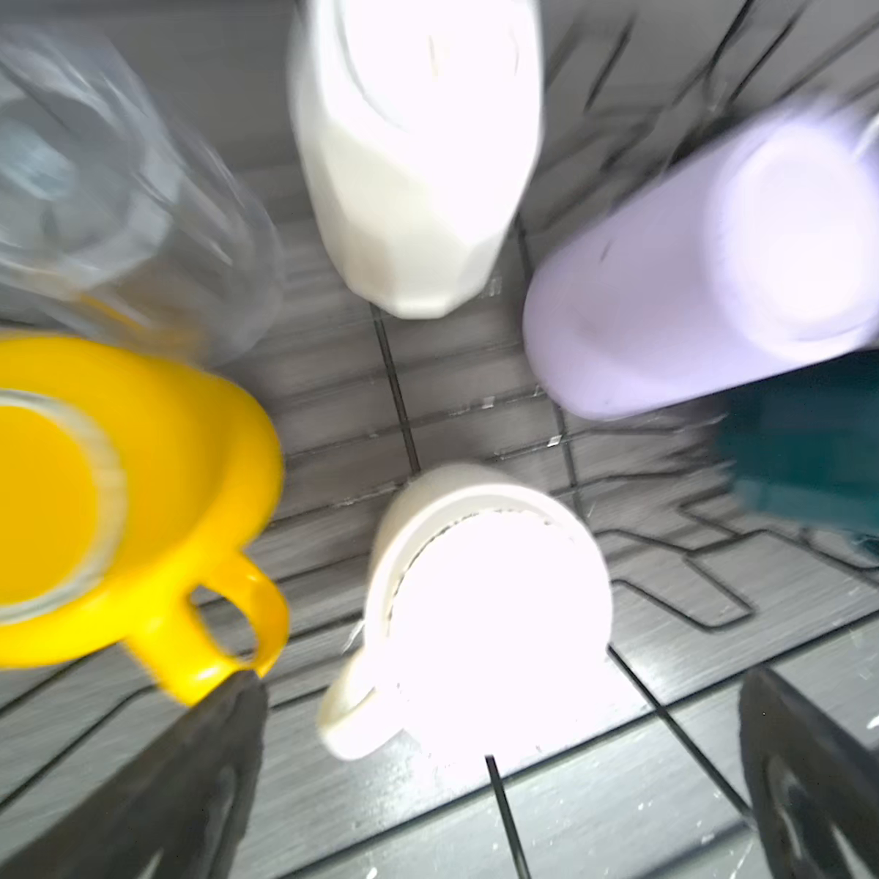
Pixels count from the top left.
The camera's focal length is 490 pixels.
Query: If I want the fingers aimed exactly at the yellow mug @ (61, 474), how do I shift them without going forward? Roughly is fine.
Result: I'd say 4 in left and 1 in up.
Query: If the jaws kept going straight ahead, would they pass within 0.6 in of the white mug @ (486, 617)? Write 1 for yes and 0 for no.
Result: 0
Query: Measured only along the gripper's pointing direction, how far away from the fingertips is the white mug @ (486, 617)? Roughly is fine.
Result: 2 in from the fingertips.
Query: Tell me whether the jaws would still fall short of the yellow mug @ (61, 474) once pushed 0.8 in along their axis. Write 1 for yes and 0 for no.
Result: 1
